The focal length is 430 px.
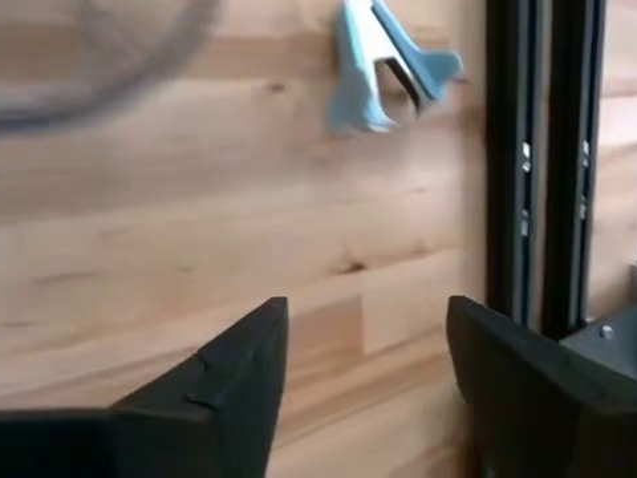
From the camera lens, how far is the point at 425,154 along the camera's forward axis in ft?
0.73

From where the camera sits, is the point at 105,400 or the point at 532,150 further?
the point at 532,150

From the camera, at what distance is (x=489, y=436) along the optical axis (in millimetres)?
84

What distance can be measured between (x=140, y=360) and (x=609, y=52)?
32.7 cm

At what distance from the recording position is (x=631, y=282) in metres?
0.34

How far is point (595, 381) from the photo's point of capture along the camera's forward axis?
6.3 centimetres

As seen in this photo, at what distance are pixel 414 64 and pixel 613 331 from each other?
24.8cm

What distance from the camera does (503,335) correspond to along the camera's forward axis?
0.08 metres

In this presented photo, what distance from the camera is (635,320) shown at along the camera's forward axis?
31.1 centimetres

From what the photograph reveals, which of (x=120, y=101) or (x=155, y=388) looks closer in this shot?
(x=155, y=388)

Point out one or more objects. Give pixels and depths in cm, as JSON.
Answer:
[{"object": "black frame rail", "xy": [511, 159], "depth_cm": 23.3}]

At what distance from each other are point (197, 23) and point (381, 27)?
7.5 cm

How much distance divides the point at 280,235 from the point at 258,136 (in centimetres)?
4.4

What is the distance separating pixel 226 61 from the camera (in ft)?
0.55

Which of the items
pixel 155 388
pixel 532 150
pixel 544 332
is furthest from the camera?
pixel 544 332

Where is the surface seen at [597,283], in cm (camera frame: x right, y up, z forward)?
(20.7, -3.3, 31.0)

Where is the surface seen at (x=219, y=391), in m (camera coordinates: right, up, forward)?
(-0.014, -0.022, 0.063)

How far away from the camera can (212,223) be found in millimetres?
177
